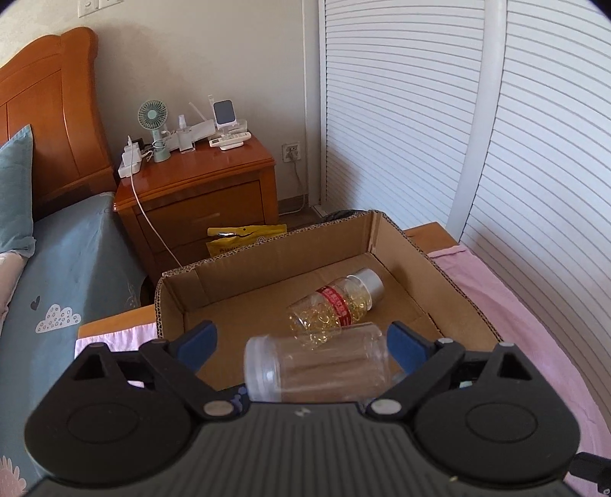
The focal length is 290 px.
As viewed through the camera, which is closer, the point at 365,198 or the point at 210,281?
the point at 210,281

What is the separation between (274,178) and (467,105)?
567 mm

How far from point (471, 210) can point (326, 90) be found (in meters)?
0.793

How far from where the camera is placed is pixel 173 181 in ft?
2.307

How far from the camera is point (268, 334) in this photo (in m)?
0.277

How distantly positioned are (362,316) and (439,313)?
0.261 feet

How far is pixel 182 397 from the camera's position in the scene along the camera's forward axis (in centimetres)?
6.3

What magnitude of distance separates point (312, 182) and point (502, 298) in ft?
3.761

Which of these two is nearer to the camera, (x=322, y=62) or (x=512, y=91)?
(x=512, y=91)

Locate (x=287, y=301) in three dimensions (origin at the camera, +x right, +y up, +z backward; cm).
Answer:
(-1.6, -4.9, -30.8)

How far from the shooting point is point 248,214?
2.843 feet

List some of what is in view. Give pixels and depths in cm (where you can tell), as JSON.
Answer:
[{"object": "open cardboard box", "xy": [267, 249], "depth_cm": 29.2}, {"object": "bed", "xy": [69, 245], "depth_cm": 55.5}, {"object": "wooden nightstand", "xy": [198, 191], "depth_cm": 74.0}, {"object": "clear plastic jar", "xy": [317, 366]}, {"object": "yellow bag", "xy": [244, 237]}]

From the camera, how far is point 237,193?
80.1cm

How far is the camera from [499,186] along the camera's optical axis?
450mm

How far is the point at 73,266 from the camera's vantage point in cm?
50.1

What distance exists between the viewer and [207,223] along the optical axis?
820 mm

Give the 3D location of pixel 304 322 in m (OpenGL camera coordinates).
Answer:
(0.002, -0.056, -0.238)

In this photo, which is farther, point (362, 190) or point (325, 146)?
point (325, 146)
